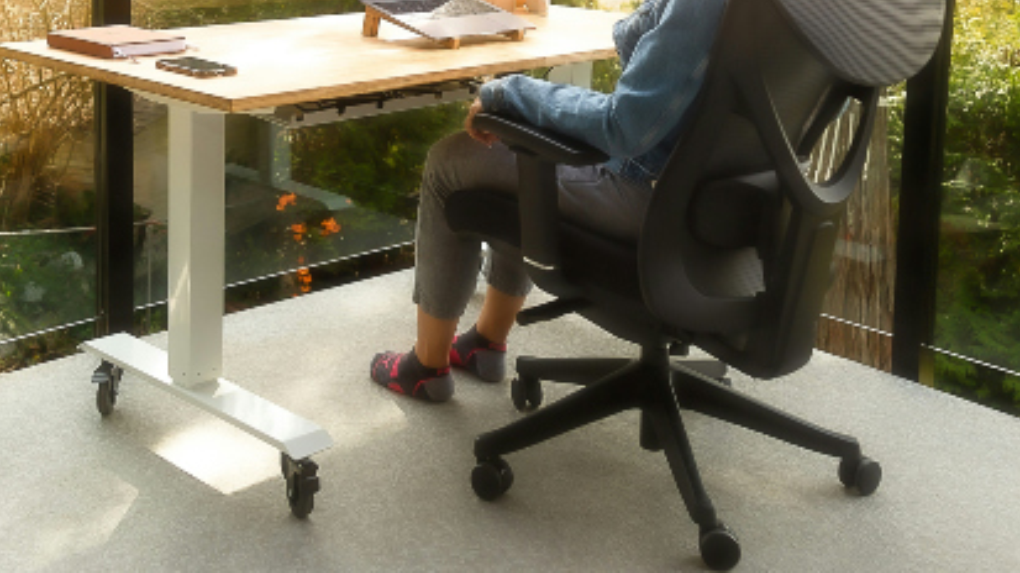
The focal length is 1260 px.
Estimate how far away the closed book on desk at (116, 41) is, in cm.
249.2
